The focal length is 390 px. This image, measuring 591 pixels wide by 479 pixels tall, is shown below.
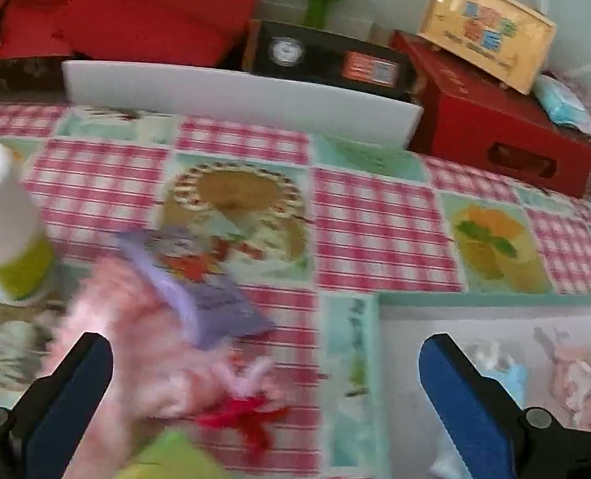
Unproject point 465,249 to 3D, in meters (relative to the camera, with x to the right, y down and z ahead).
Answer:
(0.150, 0.009, 0.317)

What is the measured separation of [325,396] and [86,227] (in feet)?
0.662

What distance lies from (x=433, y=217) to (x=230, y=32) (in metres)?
0.267

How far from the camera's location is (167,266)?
20.8 cm

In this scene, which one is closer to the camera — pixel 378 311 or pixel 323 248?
pixel 378 311

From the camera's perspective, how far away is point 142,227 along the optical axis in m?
0.264

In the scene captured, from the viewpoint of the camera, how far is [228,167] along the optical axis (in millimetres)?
315

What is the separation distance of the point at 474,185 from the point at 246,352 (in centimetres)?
29.7

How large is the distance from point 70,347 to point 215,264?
104 mm

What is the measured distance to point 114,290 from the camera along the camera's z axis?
20.2 cm

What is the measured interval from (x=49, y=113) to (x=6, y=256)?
0.225m

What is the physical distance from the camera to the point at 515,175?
490mm

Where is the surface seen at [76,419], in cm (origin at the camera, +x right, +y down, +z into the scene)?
(-5.2, 4.5, 7.5)

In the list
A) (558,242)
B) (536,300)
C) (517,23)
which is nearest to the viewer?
(536,300)

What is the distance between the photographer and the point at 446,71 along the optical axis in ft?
1.610

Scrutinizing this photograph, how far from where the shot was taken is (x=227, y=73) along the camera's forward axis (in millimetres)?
367

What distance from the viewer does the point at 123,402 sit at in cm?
16.5

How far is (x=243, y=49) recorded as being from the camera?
1.233 ft

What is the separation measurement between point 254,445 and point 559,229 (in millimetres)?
396

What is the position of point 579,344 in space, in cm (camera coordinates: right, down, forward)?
(25.8, 9.5, 26.9)

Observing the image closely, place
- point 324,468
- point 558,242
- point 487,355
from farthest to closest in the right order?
point 558,242 > point 487,355 > point 324,468

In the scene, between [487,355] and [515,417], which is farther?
[487,355]

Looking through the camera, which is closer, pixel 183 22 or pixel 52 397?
pixel 52 397
